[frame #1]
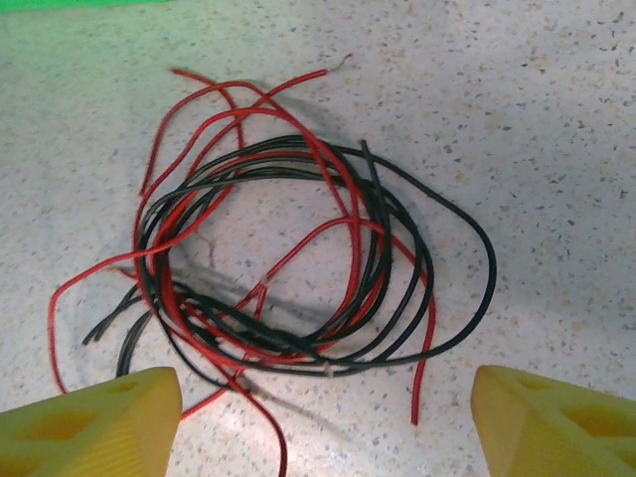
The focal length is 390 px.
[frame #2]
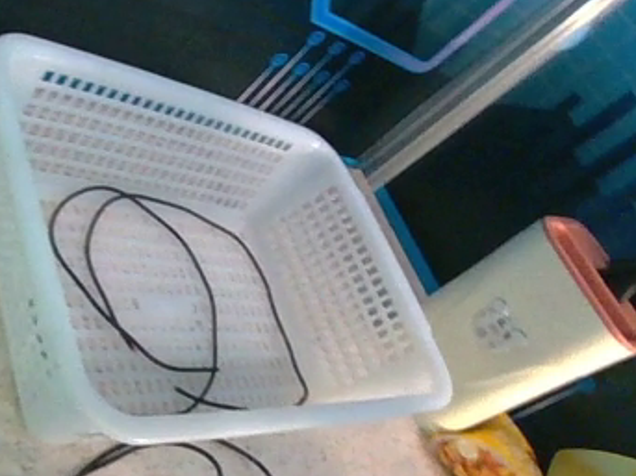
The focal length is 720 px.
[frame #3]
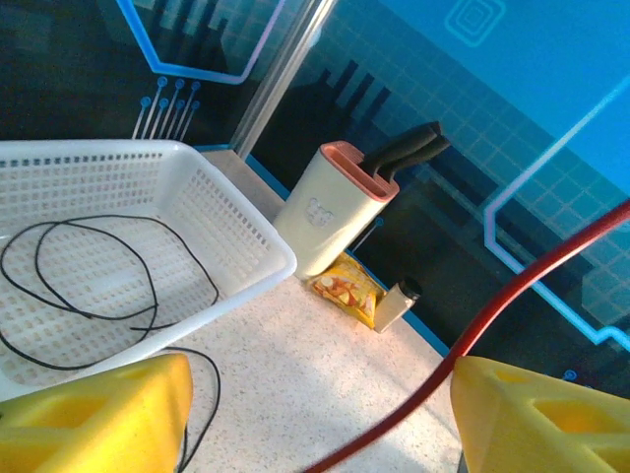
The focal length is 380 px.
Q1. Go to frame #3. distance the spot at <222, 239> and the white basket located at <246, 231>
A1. approximately 4.2 cm

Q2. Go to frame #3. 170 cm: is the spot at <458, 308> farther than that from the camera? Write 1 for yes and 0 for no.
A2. 0

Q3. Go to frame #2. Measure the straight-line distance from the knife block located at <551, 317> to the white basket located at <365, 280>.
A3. approximately 15.8 cm

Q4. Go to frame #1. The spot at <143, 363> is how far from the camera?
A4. approximately 24.0 cm

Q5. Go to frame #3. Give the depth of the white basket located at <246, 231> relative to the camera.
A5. approximately 53.6 cm

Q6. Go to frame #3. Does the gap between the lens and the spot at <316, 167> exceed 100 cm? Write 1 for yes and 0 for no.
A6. 0

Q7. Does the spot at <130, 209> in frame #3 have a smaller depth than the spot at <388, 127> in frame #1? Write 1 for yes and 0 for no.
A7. 0

